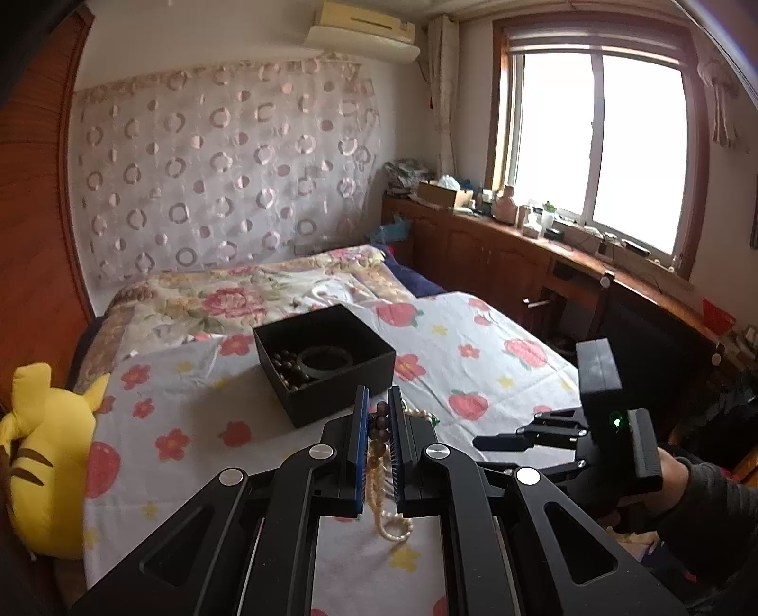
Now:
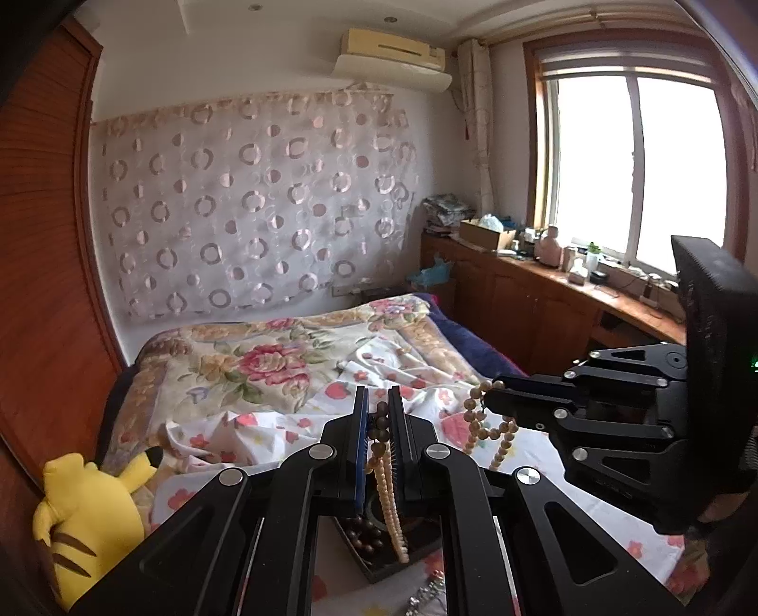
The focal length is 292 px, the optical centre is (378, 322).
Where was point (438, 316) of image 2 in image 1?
[393, 263]
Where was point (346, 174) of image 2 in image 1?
[311, 136]
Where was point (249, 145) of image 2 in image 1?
[220, 109]
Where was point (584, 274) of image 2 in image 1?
[538, 229]
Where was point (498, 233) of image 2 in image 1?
[455, 192]
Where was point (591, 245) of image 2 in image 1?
[547, 204]
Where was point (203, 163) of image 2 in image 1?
[176, 126]
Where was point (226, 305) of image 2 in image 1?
[192, 264]
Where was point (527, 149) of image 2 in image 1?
[489, 116]
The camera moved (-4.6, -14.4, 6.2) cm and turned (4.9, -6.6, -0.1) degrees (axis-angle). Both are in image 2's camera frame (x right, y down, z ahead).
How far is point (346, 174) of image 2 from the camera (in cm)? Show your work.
Same point in image 1: (311, 136)
Lens distortion: too large to triangulate
Estimated depth ≈ 179.8 cm
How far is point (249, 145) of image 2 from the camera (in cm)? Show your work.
Same point in image 1: (220, 109)
Lens distortion: too large to triangulate
Estimated depth ≈ 145.9 cm
